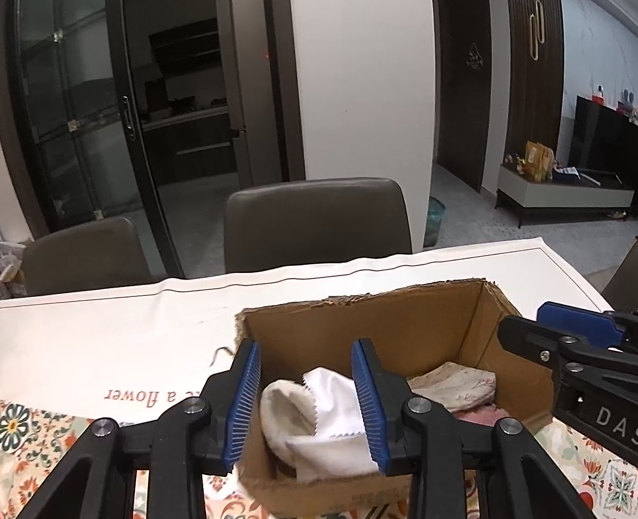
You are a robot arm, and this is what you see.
3D dist pixel x=460, y=54 to pixel x=564, y=207: 1.76 metres
range pixel x=134, y=390 to pixel x=266, y=43: 1.34 metres
true distance pixel x=414, y=152 to pixel x=117, y=305: 1.27 metres
